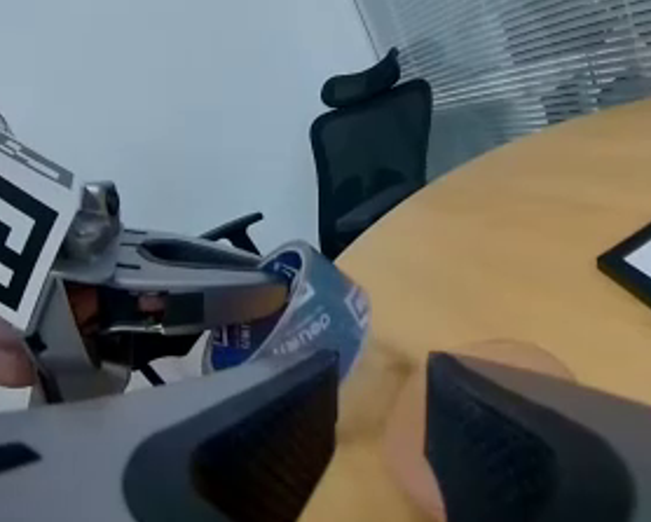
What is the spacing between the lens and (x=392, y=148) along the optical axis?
1.030 meters

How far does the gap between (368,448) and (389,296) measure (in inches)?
6.87

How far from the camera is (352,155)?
114.9 centimetres

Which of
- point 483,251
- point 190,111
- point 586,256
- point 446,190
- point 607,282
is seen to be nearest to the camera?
point 607,282

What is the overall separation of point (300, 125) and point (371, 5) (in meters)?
0.529

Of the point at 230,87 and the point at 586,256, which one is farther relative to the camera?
the point at 230,87

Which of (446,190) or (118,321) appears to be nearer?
(118,321)

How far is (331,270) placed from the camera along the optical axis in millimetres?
186

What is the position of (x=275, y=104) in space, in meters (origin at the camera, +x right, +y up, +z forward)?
(-0.206, 0.589, 1.264)

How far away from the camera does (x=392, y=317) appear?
35.6cm

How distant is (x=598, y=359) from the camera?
0.202m

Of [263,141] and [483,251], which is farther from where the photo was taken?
[263,141]

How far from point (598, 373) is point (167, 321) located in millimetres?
261

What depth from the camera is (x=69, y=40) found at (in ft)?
3.232

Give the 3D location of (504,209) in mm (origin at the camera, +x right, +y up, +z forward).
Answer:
(229, 60, 413)

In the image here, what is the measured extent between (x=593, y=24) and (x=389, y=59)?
620 millimetres

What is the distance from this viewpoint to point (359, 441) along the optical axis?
0.835 feet

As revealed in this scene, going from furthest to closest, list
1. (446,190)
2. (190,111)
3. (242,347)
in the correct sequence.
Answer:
(190,111)
(446,190)
(242,347)

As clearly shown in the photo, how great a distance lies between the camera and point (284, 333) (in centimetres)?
16.0

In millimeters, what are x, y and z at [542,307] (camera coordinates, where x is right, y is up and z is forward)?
(177, -46, 265)

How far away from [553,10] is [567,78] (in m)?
0.170

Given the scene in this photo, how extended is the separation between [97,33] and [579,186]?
1494 mm

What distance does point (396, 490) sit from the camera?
210 millimetres
